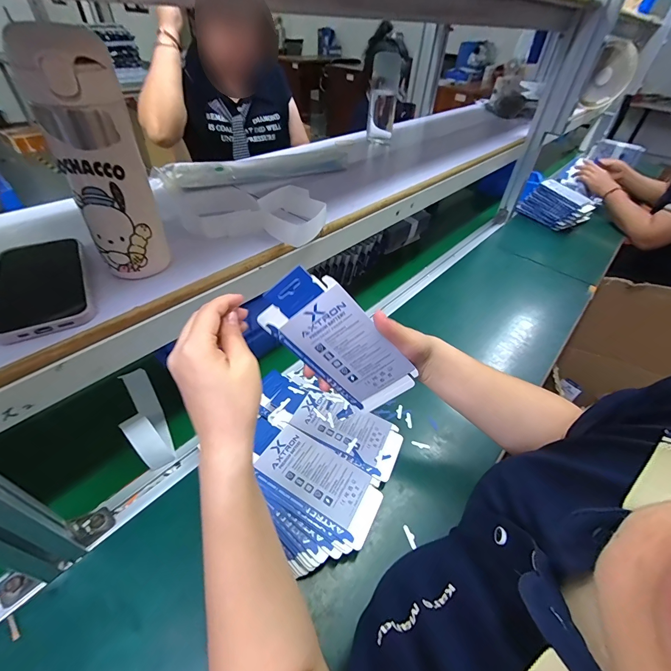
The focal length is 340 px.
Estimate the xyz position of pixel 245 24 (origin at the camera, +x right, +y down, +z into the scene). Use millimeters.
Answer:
(-237, -822, 887)

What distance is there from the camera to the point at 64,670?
309 mm

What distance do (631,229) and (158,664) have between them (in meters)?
1.408

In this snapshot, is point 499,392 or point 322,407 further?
point 322,407

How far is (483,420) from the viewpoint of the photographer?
1.308 feet

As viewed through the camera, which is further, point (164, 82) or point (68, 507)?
point (164, 82)

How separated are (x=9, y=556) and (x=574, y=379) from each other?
4.558 feet

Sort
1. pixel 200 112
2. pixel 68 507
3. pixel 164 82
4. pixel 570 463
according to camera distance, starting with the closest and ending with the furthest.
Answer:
1. pixel 570 463
2. pixel 68 507
3. pixel 164 82
4. pixel 200 112

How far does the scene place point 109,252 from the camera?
327mm

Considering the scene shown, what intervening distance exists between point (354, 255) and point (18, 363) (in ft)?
1.881

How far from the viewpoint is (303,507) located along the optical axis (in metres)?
0.389

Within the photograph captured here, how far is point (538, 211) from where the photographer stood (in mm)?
1036

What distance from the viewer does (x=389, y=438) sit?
18.98 inches

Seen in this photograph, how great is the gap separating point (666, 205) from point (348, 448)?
44.01 inches

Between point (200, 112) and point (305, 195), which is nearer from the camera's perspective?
point (305, 195)

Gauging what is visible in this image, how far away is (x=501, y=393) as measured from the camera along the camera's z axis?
385 mm

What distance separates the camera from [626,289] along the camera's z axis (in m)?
0.941

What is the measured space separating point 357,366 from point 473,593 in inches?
8.31

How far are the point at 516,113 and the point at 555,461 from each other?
1.205 metres

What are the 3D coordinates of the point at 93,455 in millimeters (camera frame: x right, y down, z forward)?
(-315, 156, 437)

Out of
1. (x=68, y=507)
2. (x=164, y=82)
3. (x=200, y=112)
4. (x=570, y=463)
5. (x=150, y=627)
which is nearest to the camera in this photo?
(x=570, y=463)

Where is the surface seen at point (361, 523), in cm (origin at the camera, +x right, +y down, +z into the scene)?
(3.0, 21.8, 38.9)

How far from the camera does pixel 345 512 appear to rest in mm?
394
